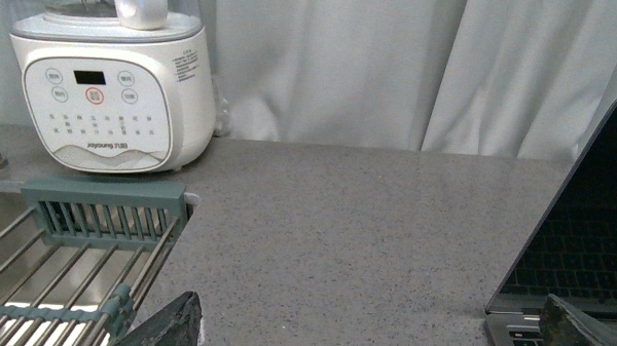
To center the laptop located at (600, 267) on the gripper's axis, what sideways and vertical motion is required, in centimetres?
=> 20.0 to the right and 11.5 down
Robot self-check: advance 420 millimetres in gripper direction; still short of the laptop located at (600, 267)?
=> No.
